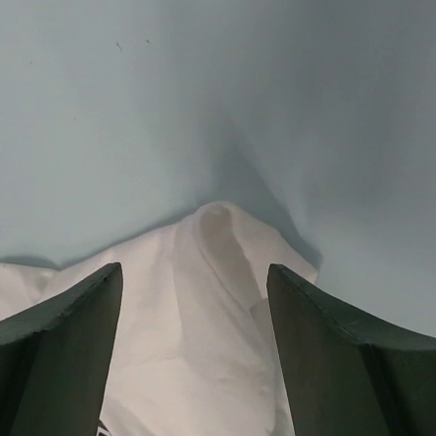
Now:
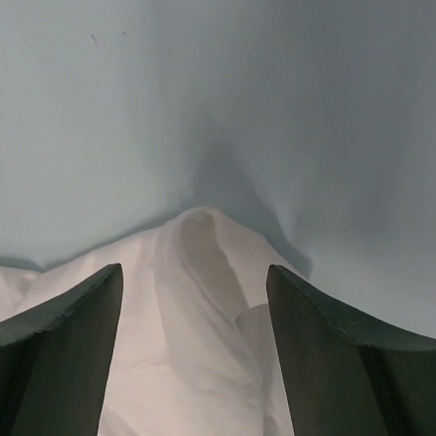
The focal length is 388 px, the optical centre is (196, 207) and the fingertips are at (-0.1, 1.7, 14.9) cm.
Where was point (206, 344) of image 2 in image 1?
[222, 332]
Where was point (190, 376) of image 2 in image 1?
[204, 365]
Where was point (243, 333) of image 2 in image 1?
[257, 322]
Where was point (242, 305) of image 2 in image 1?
[256, 295]
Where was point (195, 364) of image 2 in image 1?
[210, 353]
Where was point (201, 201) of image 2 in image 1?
[219, 196]
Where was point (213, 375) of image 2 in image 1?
[227, 363]
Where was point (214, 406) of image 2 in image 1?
[226, 395]
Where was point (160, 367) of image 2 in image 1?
[173, 361]
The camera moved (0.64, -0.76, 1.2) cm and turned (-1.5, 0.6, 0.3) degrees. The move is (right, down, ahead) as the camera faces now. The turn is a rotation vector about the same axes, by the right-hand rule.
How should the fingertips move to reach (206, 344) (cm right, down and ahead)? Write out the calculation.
Match in image 1: (222, 332)
Lens distortion: small
With the camera's turn undone = (222, 332) rotated by (1.5, -0.6, -0.3) degrees = (218, 321)
Disparity in y = 321 - 344 = -23 px
Pixels from centre = 321 - 207 = 114 px
Depth = (focal length * move down - pixels from centre * move ahead) / disparity = (388 * (-0.76) - 114 * 1.2) / (-23) = (-294.88 - 136.8) / (-23) = -431.68 / (-23) = 18.8 cm
Right of the camera = (x - centre x) * depth / focal length = (206 - 196) * 18.8 / 388 = 0.5 cm
Down from the camera = (y - centre y) * depth / focal length = (344 - 207) * 18.8 / 388 = 6.6 cm
Offset = (right, down, depth) - fingertips = (0.5, 6.6, 18.8) - (-0.1, 1.7, 14.9) = (0.6, 4.9, 3.9) cm
If I closed now, would that point be between the fingertips? no
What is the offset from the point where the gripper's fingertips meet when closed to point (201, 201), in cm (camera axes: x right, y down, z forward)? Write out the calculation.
Match in image 1: (219, 196)
Lens distortion: small
With the camera's turn undone = (219, 196) rotated by (1.5, -0.6, -0.3) degrees = (215, 186)
Disparity in y = 186 - 201 = -15 px
Pixels from centre = 186 - 207 = -21 px
Depth = (focal length * move down - pixels from centre * move ahead) / disparity = (388 * (-0.76) - (-21) * 1.2) / (-15) = (-294.88 - (-25.2)) / (-15) = -269.68 / (-15) = 18.0 cm
Right of the camera = (x - centre x) * depth / focal length = (201 - 196) * 18.0 / 388 = 0.2 cm
Down from the camera = (y - centre y) * depth / focal length = (201 - 207) * 18.0 / 388 = -0.3 cm
Offset = (right, down, depth) - fingertips = (0.2, -0.3, 18.0) - (-0.1, 1.7, 14.9) = (0.3, -2.0, 3.1) cm
If I closed now, would that point be between the fingertips? no
